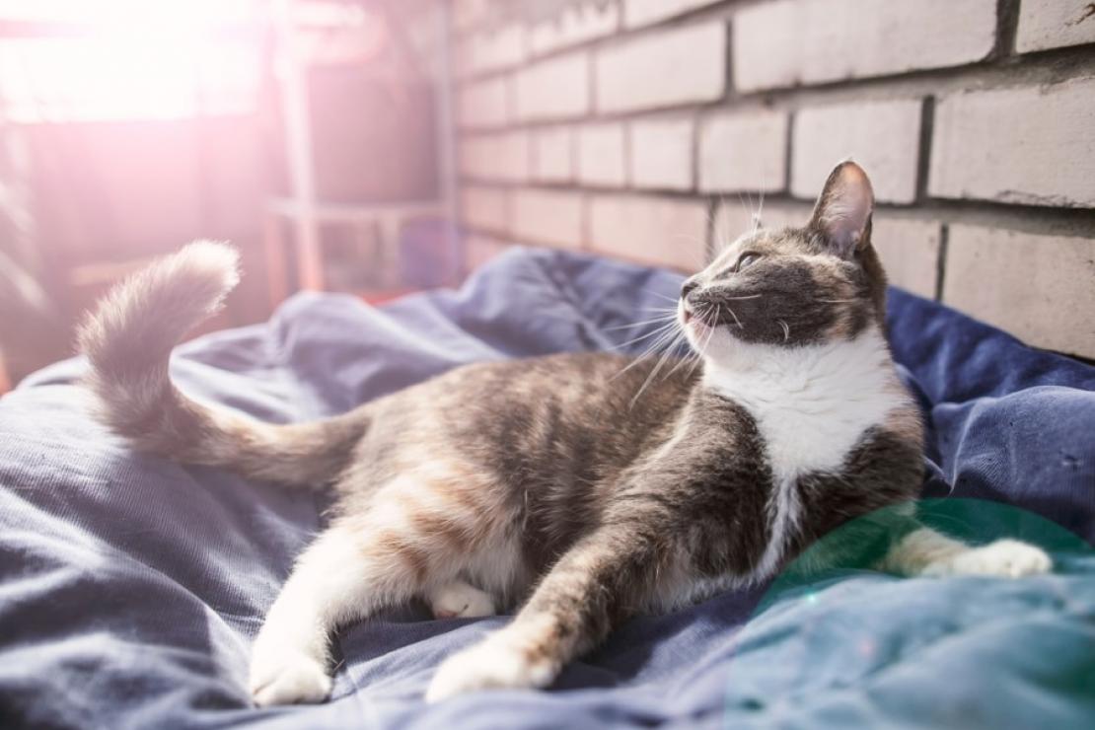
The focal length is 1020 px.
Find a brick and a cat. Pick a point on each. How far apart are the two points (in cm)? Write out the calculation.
Brick: at (663, 69), depth ≈ 113.7 cm
Cat: at (571, 457), depth ≈ 76.3 cm
Offset in the image plane ≈ 41.4 cm
Depth offset = 113.7 - 76.3 = 37.4 cm
Straight-line distance = sqrt(offset in the image plane^2 + depth offset^2) = sqrt(41.4^2 + 37.4^2) = 55.8 cm
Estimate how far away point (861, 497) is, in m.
0.669
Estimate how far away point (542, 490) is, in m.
0.759
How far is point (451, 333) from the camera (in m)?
1.029
